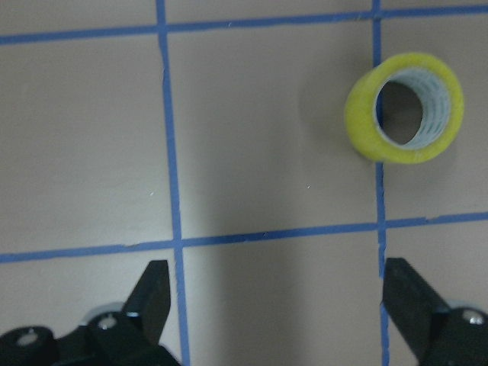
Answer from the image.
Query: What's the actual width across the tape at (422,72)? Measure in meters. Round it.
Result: About 0.12 meters.
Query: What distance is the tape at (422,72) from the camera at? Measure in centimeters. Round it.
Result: About 37 centimeters.
